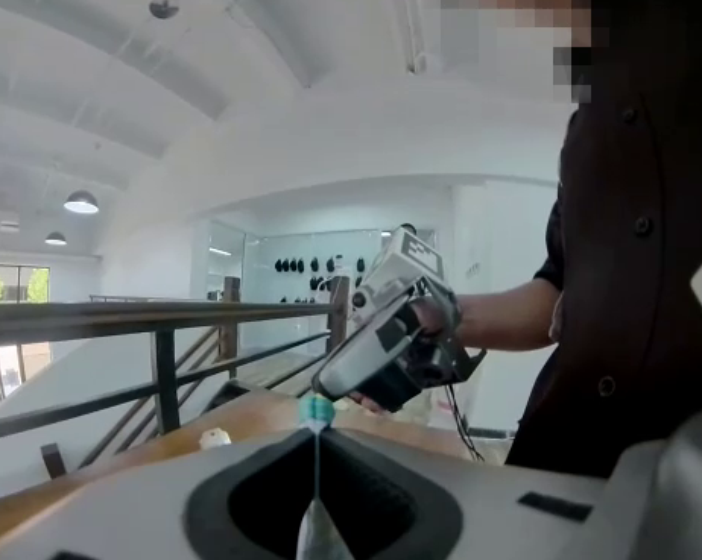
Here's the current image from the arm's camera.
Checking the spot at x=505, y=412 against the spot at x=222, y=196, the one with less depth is the spot at x=505, y=412.
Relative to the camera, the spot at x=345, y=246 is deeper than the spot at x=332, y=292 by 2.09 m.
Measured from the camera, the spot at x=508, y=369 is 1.65 m away.
